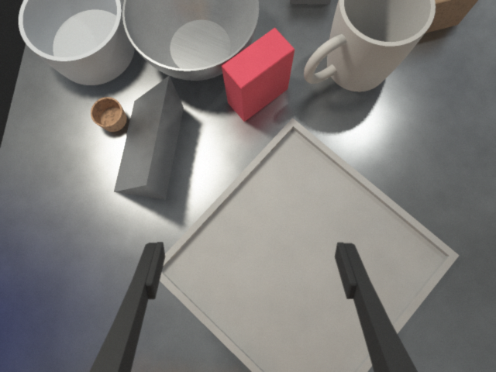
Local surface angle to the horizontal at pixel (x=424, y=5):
89°
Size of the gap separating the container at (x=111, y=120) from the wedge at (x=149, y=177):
0.4 centimetres
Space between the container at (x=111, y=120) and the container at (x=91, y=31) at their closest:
2.6 centimetres
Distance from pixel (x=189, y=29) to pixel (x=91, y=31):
10.9 centimetres
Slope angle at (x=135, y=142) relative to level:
52°
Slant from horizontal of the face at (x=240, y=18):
58°
